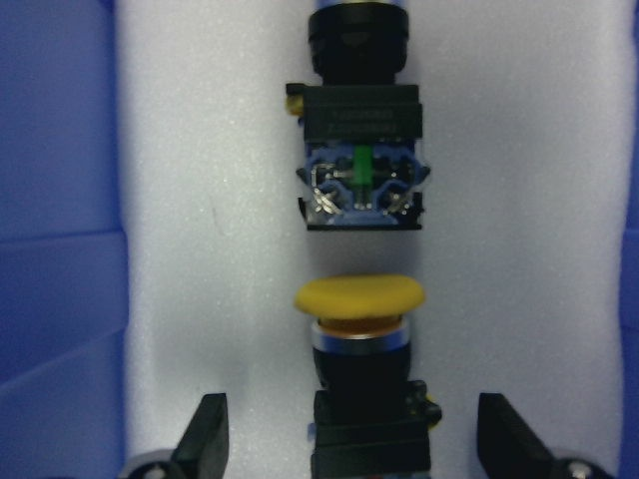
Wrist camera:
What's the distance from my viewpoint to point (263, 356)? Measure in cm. 16.0
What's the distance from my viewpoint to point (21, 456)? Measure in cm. 10.7
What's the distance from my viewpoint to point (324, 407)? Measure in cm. 13.8
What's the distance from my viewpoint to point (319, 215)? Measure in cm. 12.8
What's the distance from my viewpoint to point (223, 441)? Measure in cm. 12.8
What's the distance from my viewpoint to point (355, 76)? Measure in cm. 12.7
